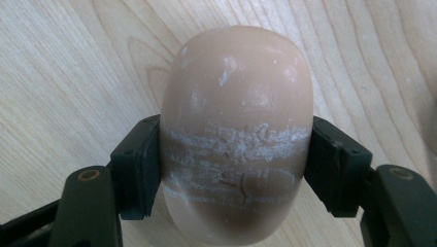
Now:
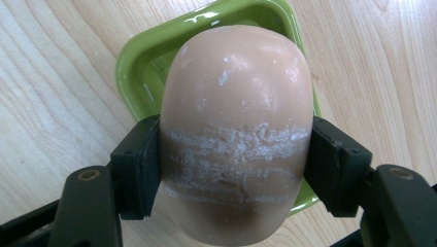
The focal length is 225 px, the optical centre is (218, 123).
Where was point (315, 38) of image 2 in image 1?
out of view
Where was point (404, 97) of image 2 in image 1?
out of view
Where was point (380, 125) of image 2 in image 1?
out of view
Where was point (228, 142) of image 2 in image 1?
moved
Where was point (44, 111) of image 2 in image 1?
hidden
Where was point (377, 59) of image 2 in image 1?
out of view
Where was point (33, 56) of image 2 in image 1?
[346, 81]
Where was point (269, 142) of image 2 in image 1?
moved
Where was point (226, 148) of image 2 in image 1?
moved
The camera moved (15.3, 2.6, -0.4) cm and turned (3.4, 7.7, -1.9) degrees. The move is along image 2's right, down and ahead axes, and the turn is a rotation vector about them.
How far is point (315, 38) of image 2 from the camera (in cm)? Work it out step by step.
In image 1: out of view, so can't triangulate
Depth ≈ 15.2 cm
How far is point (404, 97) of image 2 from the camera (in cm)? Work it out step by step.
In image 1: out of view, so can't triangulate
Depth ≈ 17.4 cm
